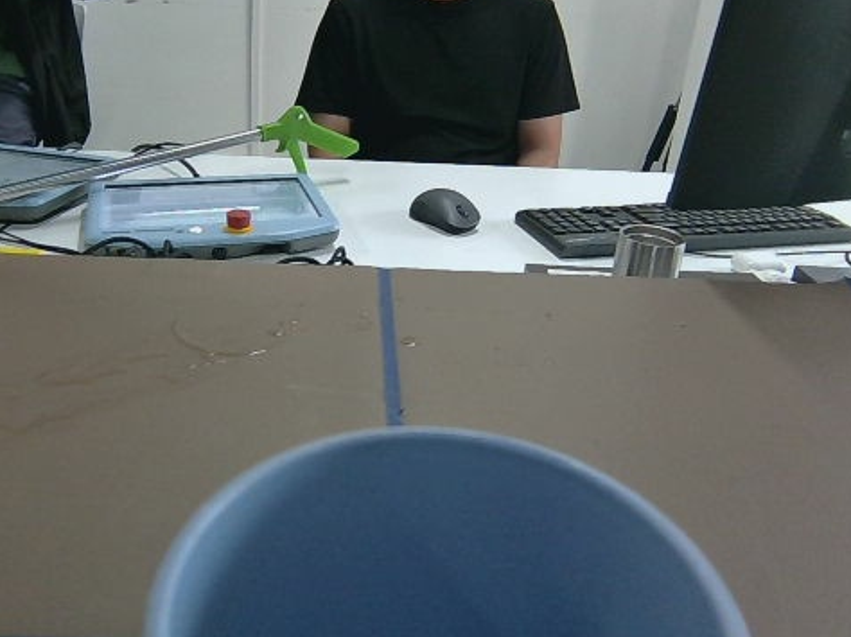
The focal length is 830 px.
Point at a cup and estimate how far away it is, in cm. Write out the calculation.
Location: (649, 253)
Edge pixels: (616, 248), (680, 253)
Size in the image = sqrt((680 - 616)^2 + (253 - 248)^2) = 64 px
Real size ≈ 5.4 cm
Distance = focal length * real size / size in the image = 830 * 5.4 / 64 = 70.0 cm
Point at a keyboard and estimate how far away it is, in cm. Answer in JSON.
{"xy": [577, 232], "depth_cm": 104.6}
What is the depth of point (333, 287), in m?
0.657
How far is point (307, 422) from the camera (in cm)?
48.3
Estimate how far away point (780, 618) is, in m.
0.359
